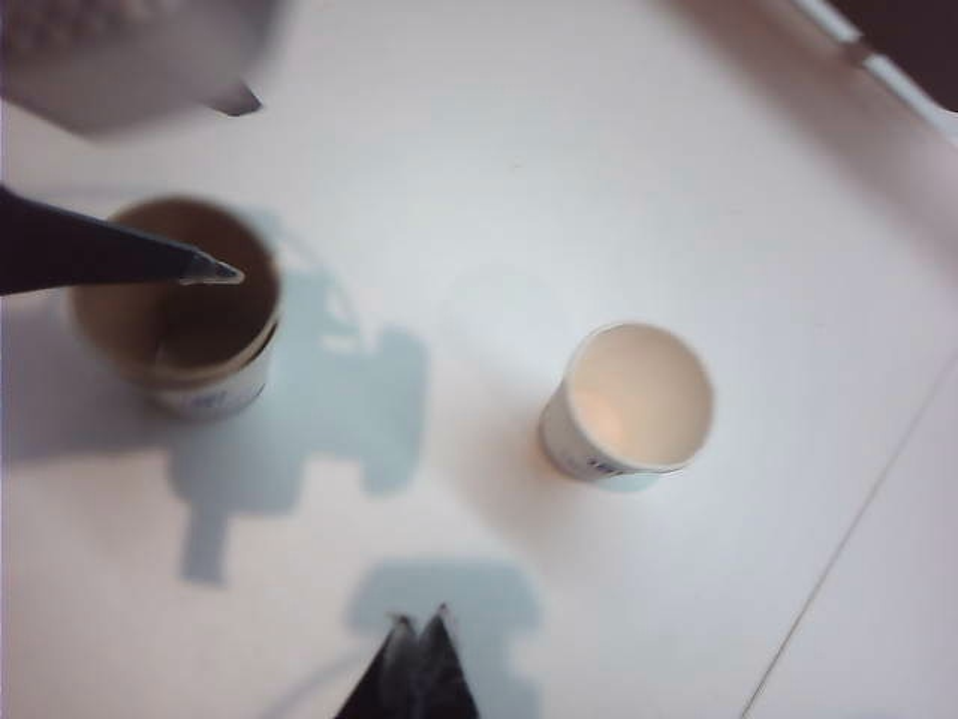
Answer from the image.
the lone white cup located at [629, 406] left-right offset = Right 8.4 cm
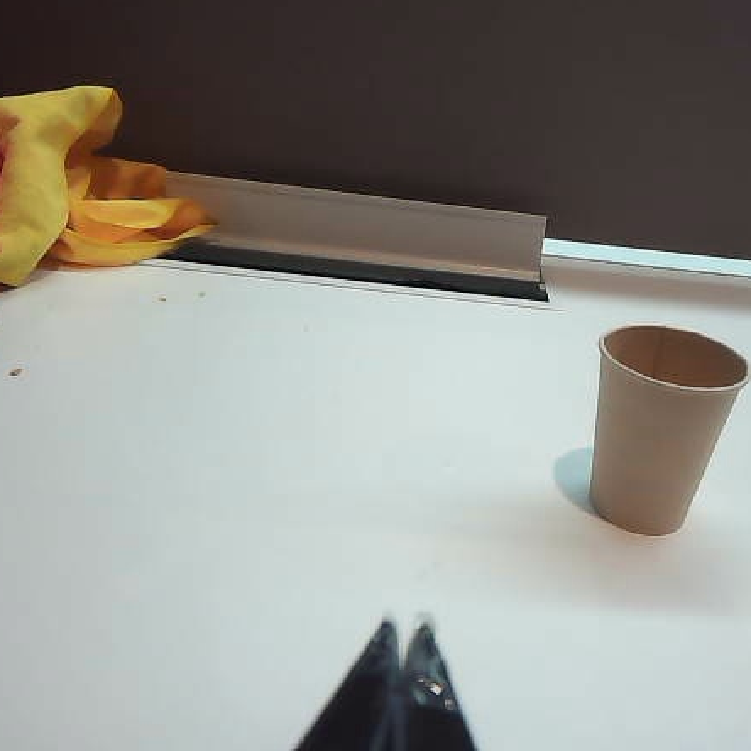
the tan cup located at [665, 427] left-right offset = Right 9.6 cm
